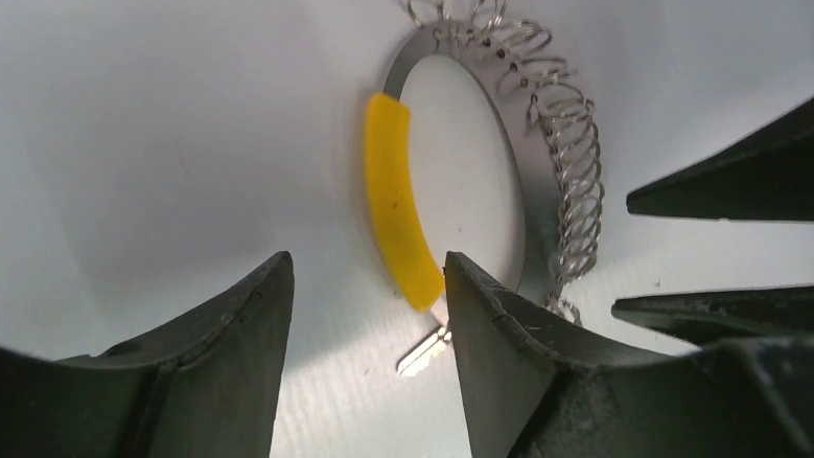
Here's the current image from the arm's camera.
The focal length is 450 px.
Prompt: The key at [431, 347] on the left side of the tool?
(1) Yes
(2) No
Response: 2

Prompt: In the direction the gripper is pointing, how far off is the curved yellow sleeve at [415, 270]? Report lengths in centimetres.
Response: 0.8 centimetres

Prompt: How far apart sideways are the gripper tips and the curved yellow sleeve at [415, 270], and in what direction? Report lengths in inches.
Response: 0.7 inches right

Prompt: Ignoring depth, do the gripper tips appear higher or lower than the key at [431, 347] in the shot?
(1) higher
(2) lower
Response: 1

